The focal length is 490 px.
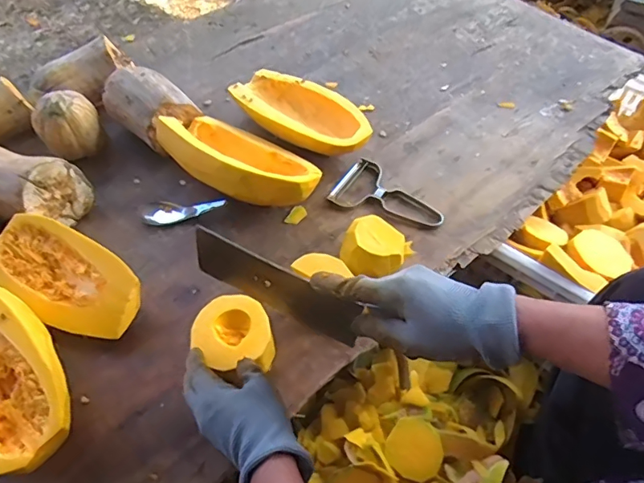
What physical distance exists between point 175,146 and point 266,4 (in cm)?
51.7

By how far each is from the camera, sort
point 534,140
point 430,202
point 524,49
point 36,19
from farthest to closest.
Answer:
point 36,19, point 524,49, point 534,140, point 430,202

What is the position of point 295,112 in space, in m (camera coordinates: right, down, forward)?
(-0.042, -0.199, 0.751)

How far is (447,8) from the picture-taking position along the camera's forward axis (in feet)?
3.13

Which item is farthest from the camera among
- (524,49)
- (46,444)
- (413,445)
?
(524,49)

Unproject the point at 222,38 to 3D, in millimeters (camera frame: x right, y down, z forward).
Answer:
(-190, -385, 924)

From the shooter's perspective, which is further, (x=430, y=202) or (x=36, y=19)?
(x=36, y=19)

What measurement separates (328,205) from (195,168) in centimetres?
18.1

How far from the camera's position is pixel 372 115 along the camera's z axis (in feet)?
2.55

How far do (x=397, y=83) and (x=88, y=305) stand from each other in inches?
23.08

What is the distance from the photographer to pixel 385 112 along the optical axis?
0.78m

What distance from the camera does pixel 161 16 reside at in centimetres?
160.6

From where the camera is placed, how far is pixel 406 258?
60.7cm

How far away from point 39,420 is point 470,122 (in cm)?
68.1

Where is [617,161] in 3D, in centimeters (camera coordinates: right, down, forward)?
(47.6, -12.9, 78.4)

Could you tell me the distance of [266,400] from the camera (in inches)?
17.02

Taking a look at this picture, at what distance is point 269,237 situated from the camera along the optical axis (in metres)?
0.64

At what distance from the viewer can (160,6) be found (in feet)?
5.34

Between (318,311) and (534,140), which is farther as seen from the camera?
(534,140)

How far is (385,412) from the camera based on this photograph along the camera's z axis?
1.835 feet

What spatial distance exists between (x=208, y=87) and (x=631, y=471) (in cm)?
77.1

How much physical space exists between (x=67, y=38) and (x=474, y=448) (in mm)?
1614

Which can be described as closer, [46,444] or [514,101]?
[46,444]
